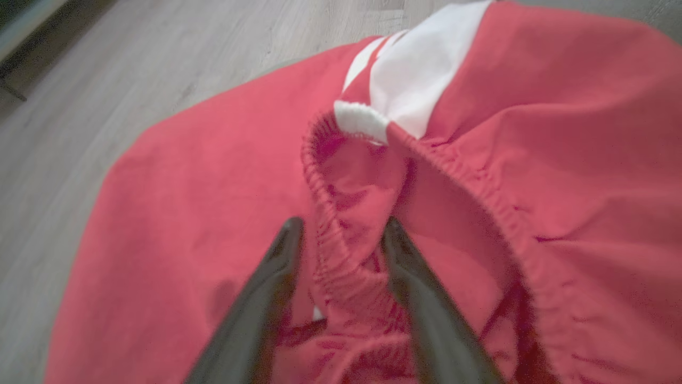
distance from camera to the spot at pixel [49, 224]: 26.3 inches
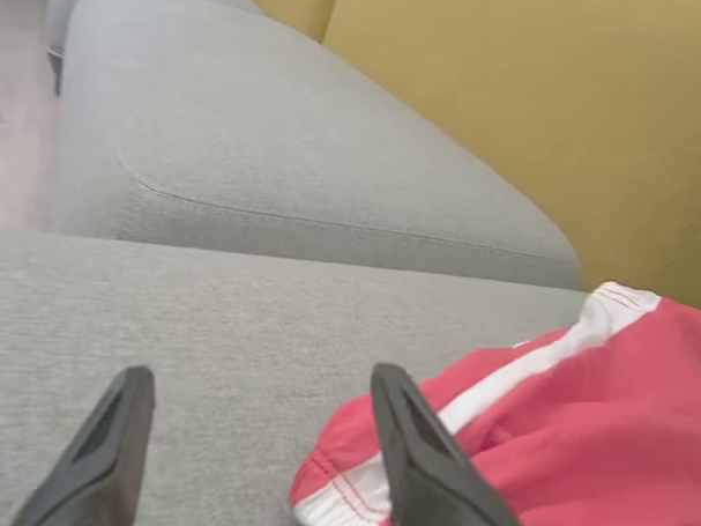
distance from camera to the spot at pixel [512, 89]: 36.2 inches
